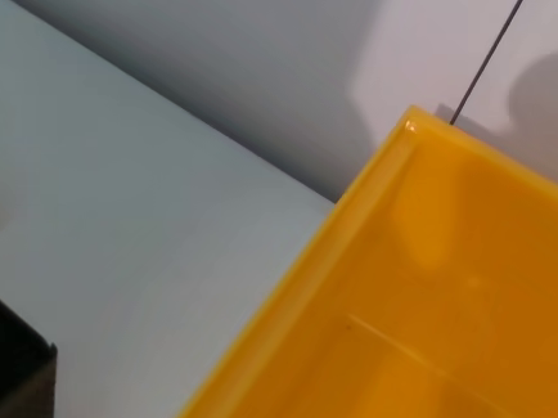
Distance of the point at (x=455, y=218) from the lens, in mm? 303
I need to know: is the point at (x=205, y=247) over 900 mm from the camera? No
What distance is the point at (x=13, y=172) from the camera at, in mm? 370
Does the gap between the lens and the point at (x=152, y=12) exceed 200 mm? Yes
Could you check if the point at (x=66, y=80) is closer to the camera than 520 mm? Yes
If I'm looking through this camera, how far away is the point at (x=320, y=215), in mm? 399
